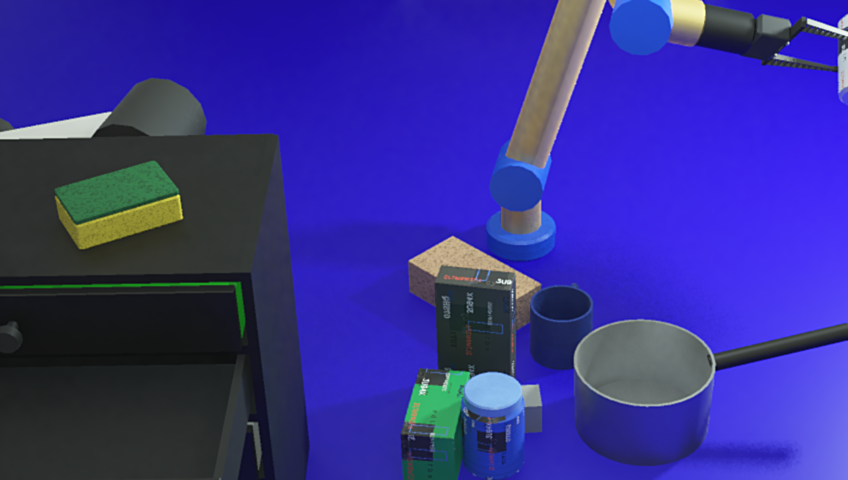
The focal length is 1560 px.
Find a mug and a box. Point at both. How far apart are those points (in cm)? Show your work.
Mug: at (559, 324), depth ≈ 199.8 cm
Box: at (476, 320), depth ≈ 192.0 cm
Difference in the image plane ≈ 10.9 cm
Depth difference = 199.8 - 192.0 = 7.8 cm
Distance = √(difference in the image plane² + depth difference²) = √(10.9² + 7.8²) = 13.4 cm
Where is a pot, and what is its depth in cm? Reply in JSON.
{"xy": [660, 377], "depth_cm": 200.0}
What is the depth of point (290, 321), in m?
1.762
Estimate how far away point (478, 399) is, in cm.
181.7
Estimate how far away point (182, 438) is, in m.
1.534
